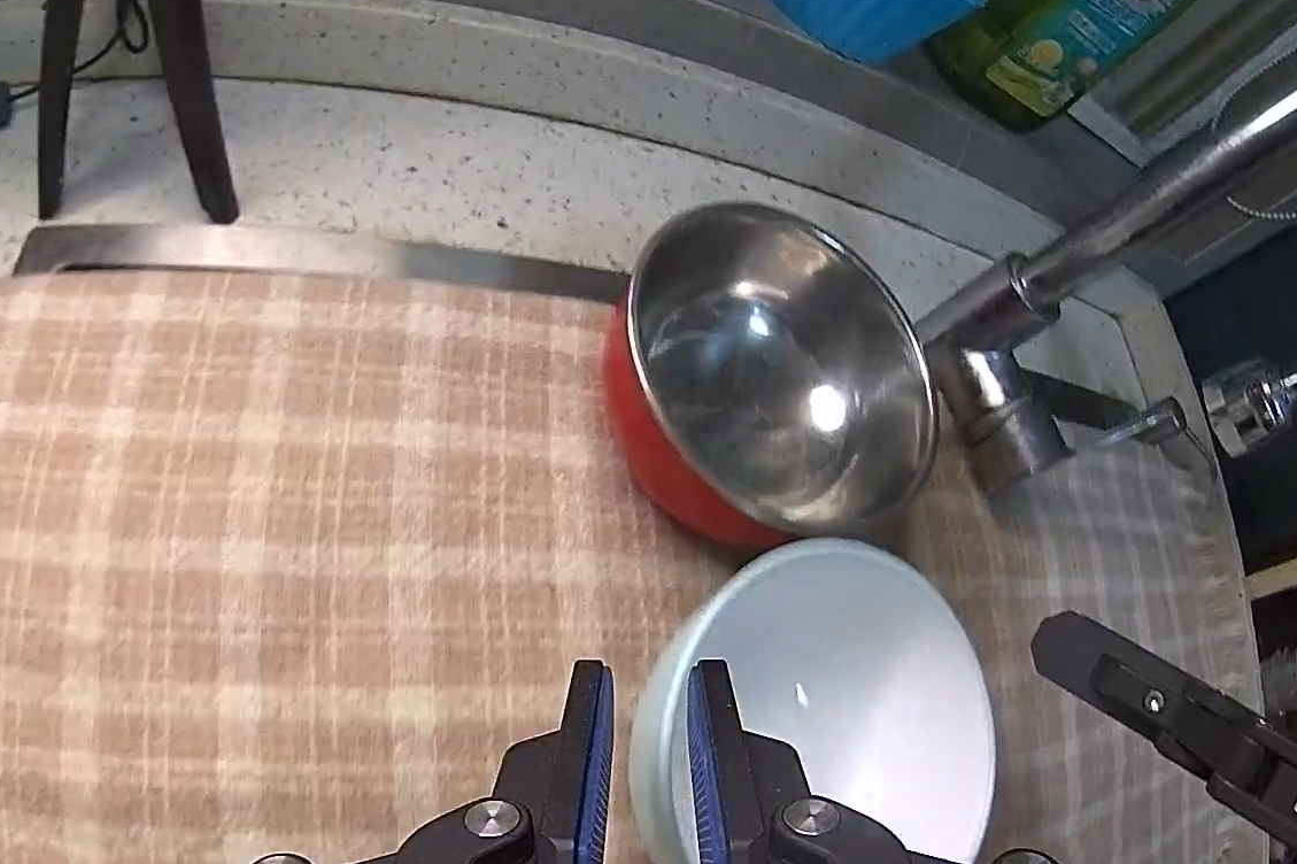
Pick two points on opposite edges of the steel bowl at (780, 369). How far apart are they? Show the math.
Physical size ≈ 11.0 cm
Opposite edges: (667, 224), (894, 515)
Size in the image = √((894 − 667)² + (515 − 224)²) = 369 px
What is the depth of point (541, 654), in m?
0.20
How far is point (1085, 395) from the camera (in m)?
0.43
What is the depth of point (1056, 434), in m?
0.27
